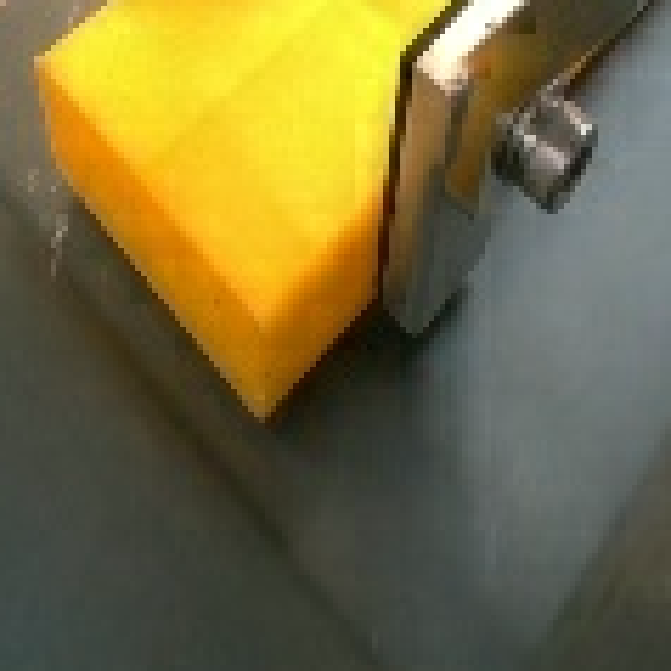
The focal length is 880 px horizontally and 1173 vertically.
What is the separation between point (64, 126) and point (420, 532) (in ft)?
0.252

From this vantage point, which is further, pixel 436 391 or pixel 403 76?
pixel 436 391

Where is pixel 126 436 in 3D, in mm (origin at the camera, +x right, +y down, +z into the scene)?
(-28, 10, 117)

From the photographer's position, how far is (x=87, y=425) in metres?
0.114

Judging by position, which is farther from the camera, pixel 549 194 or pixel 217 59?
pixel 217 59

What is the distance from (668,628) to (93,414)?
0.076 meters

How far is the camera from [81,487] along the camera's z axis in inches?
4.21

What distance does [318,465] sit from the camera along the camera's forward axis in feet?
0.445

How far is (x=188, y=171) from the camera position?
136mm

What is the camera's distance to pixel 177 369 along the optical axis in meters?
0.140

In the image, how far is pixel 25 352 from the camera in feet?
0.385

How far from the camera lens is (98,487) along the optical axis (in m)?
0.108

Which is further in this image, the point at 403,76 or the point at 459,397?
the point at 459,397

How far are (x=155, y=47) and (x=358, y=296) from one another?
0.047m

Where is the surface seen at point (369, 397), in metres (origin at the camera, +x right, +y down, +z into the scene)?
(0.005, 0.007, 0.141)

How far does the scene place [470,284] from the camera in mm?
151

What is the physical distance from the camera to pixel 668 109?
170 millimetres

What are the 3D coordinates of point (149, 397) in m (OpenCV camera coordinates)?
(-0.029, 0.007, 0.136)

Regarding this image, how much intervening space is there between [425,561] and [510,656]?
0.015m

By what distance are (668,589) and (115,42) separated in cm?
10.4
